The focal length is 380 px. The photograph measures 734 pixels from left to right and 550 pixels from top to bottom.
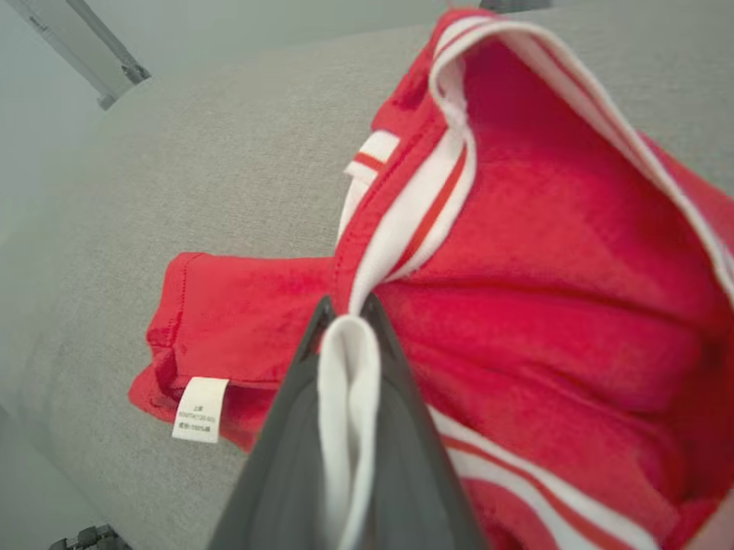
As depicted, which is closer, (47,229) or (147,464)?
(147,464)

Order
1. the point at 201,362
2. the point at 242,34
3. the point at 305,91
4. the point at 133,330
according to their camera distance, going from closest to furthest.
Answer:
1. the point at 201,362
2. the point at 133,330
3. the point at 305,91
4. the point at 242,34

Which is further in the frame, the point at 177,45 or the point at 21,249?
the point at 177,45

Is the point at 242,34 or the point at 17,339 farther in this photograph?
the point at 242,34

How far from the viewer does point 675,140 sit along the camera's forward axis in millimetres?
212

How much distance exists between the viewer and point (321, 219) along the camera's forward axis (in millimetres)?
255

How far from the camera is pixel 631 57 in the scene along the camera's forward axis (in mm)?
257

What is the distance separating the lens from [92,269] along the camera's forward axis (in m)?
0.321

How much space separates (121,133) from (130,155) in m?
0.074

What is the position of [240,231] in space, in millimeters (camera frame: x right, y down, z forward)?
(-94, -32, 275)

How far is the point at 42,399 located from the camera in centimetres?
28.0

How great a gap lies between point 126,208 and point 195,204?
9.4 centimetres

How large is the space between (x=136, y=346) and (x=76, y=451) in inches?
3.33

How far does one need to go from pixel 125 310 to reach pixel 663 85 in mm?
395

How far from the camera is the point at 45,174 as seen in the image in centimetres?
47.8

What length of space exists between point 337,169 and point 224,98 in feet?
0.711

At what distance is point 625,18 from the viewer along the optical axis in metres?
0.286

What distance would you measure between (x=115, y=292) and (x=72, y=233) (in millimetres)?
135

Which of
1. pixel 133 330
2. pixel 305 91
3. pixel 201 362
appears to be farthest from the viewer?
pixel 305 91

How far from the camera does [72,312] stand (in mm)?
305

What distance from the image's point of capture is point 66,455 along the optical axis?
25.1 centimetres

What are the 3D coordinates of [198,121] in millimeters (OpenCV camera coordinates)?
(-180, -164, 389)

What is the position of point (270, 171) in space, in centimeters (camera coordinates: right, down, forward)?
(-7.8, -8.3, 30.1)
